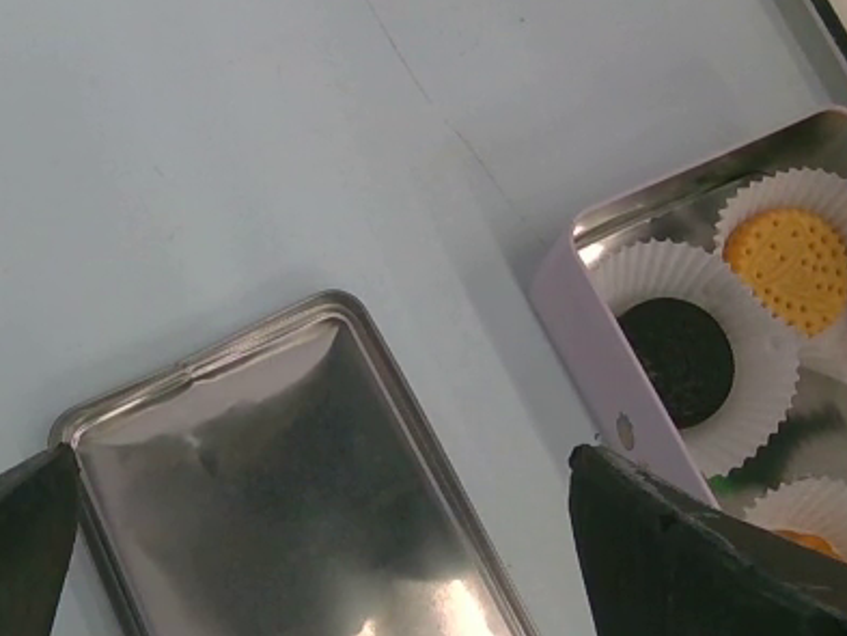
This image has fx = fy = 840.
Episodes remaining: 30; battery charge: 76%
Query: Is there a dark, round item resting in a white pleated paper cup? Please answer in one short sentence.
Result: Yes, a dark, round item rests in a white pleated paper cup.
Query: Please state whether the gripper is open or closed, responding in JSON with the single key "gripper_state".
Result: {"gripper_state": "open"}
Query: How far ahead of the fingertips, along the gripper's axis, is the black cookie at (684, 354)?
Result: 10.9 centimeters more.
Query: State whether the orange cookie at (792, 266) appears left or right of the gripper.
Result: For the orange cookie at (792, 266), it's right.
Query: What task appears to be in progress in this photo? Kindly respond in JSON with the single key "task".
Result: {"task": "handling the metal lid, apparently to pick it up and close the tin"}
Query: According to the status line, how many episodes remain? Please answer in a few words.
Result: 30 episodes remain.
